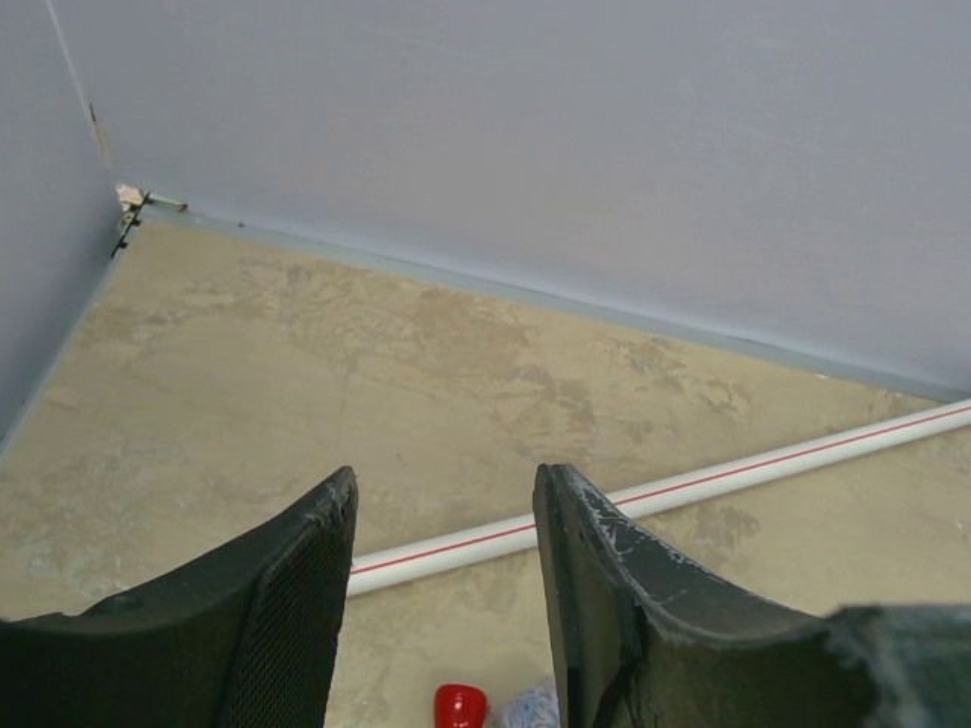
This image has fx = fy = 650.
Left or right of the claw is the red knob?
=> Left, as far as I can tell.
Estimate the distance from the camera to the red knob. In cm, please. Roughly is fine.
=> Roughly 42 cm from the viewpoint.
